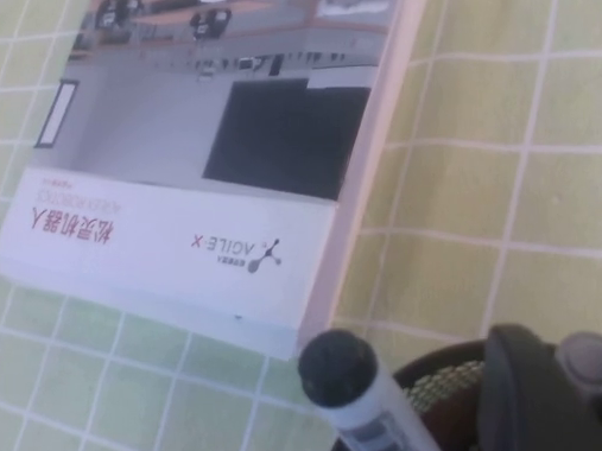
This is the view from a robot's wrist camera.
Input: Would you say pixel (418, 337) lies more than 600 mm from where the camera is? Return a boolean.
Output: false
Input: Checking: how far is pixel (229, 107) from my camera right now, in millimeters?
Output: roughly 338 mm
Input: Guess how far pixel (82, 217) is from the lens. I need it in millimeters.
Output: roughly 369 mm
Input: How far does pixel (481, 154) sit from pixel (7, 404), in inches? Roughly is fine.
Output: roughly 11 in
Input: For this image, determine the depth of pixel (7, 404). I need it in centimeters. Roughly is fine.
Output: roughly 39 cm
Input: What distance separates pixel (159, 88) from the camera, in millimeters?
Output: roughly 371 mm
